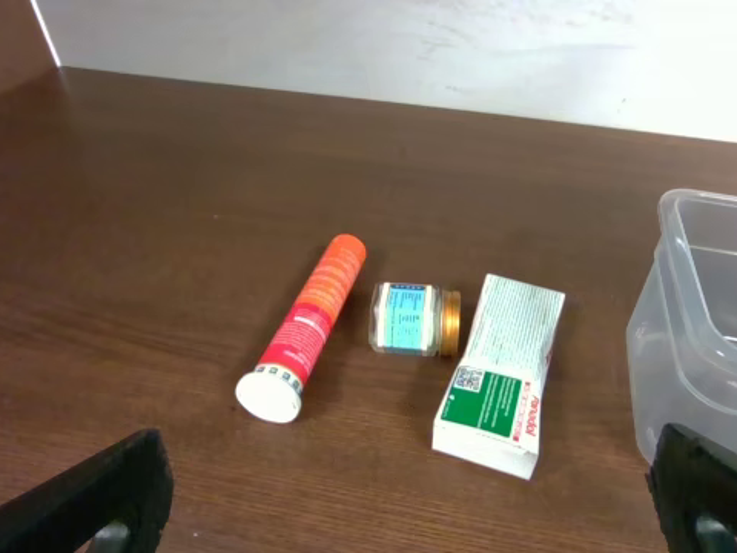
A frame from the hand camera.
The camera sees the surface at x=11, y=63 at a depth of 61.9 centimetres.
The surface at x=568, y=412 appears at a camera distance of 27.3 centimetres.
Between the surface at x=221, y=152 and the surface at x=294, y=266, the one more in the foreground is the surface at x=294, y=266.
The surface at x=223, y=437 appears at a camera distance of 26.8 centimetres.
As the crow flies, the surface at x=223, y=437 to the surface at x=568, y=412 is 18.9 centimetres.
The z-distance from the camera to the surface at x=624, y=387 is 28.5 centimetres.
